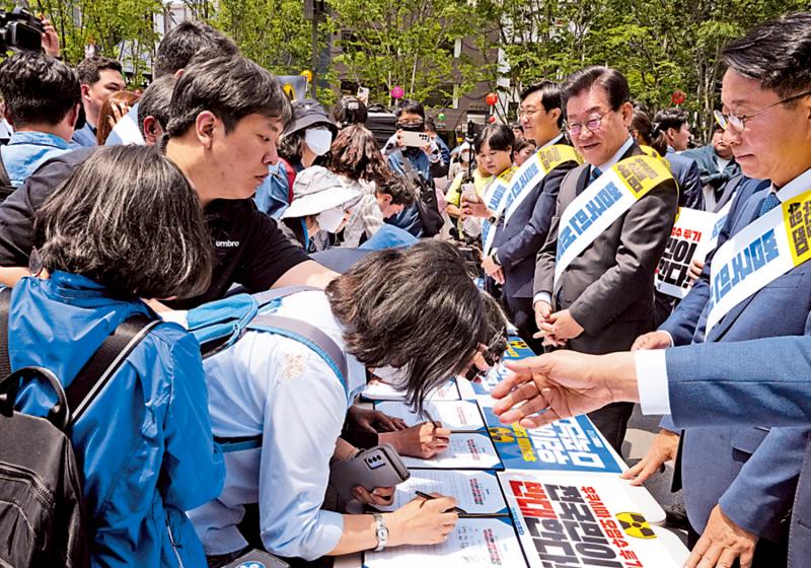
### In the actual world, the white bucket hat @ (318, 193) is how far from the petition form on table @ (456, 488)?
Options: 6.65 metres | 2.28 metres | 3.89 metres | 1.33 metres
1.33 metres

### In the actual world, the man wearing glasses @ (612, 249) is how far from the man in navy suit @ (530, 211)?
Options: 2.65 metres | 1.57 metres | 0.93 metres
0.93 metres

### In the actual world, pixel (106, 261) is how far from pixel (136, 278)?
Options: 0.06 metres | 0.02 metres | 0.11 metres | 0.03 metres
0.06 metres

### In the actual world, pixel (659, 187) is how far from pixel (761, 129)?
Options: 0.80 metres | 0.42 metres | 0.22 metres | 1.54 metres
0.80 metres

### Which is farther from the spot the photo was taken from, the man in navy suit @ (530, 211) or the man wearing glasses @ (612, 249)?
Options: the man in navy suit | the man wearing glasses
the man in navy suit

